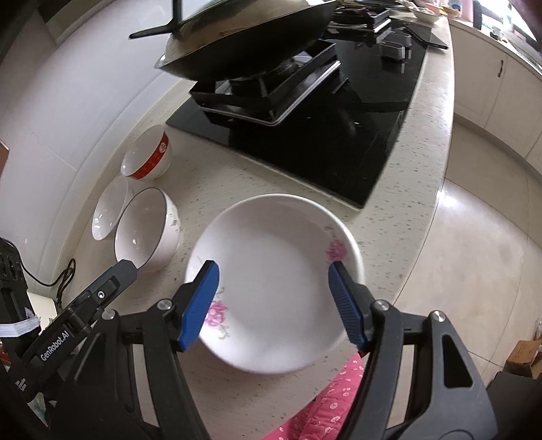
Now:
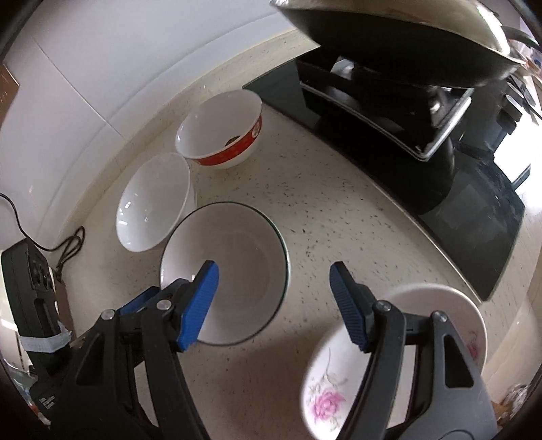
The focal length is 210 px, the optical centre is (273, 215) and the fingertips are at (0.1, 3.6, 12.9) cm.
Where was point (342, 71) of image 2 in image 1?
[227, 90]
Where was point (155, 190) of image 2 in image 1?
[115, 203]
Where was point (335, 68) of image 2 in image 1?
[220, 90]
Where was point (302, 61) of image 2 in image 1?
[193, 92]
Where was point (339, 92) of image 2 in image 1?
[232, 107]
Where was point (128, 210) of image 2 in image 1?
[101, 219]
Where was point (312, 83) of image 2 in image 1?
[206, 104]
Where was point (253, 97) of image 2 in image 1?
[161, 126]
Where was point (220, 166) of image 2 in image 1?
[148, 177]
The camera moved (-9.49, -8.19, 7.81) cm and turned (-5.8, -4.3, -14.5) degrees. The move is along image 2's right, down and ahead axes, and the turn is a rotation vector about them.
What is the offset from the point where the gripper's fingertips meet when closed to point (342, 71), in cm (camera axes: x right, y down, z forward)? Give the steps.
In image 1: (227, 90)
Lens distortion: too large to triangulate
Depth by eye ≈ 21.7 cm
Right of the camera ≈ 9.2 cm
Down from the camera ≈ -18.9 cm
From the fingertips = (right, down, depth) - fingertips = (9.2, -18.9, 21.7) - (0.1, 3.6, 12.9) = (9.1, -22.5, 8.8) cm
Between the fingers? no
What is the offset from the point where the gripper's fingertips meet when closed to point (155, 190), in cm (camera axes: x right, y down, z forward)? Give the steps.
In image 1: (115, 203)
Lens distortion: too large to triangulate
Depth by eye ≈ 21.4 cm
Right of the camera ≈ -13.7 cm
Down from the camera ≈ -2.9 cm
From the fingertips = (right, down, depth) - fingertips = (-13.7, -2.9, 21.4) - (0.1, 3.6, 12.9) = (-13.8, -6.5, 8.5) cm
Between the fingers? no
